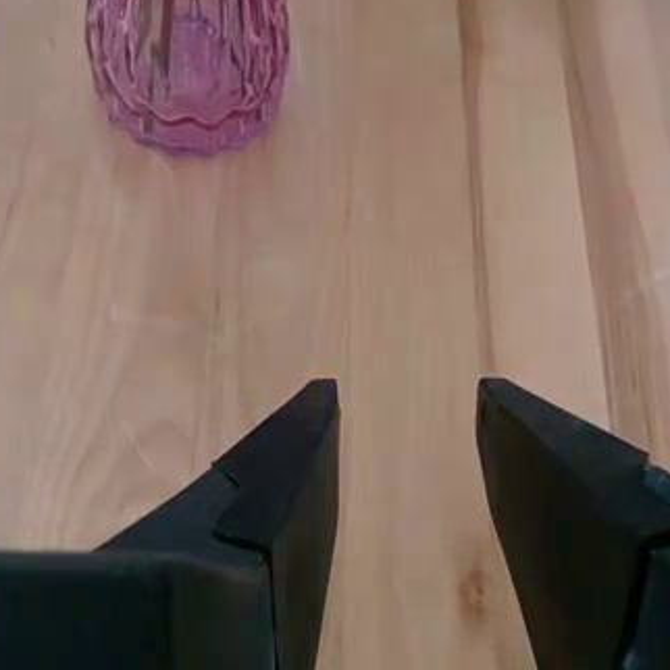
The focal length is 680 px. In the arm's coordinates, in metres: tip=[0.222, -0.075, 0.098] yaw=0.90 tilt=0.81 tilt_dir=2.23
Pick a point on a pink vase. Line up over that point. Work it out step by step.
Pink vase: at (188, 11)
Going straight down, the gripper lands at: (293, 514)
Offset right in the picture ≈ -0.046 m
Offset up in the picture ≈ 0.133 m
Picture right, in the arm's axes = (cos(yaw), sin(yaw)) = (cos(0.90), sin(0.90)) = (0.622, 0.783)
Picture up, in the arm's axes = (-sin(yaw), cos(yaw)) = (-0.783, 0.622)
Move = offset right × picture right + offset up × picture up = -0.046 × (0.622, 0.783) + 0.133 × (-0.783, 0.622) = (-0.133, 0.047) m
New position = tip + move = (0.222, -0.075) + (-0.133, 0.047) = (0.089, -0.028) m
Distance to move = √((-0.133)² + 0.047²) = 0.141 m
Lined up to begin with (within 0.02 m)? 0.141 ≥ 0.02, so no
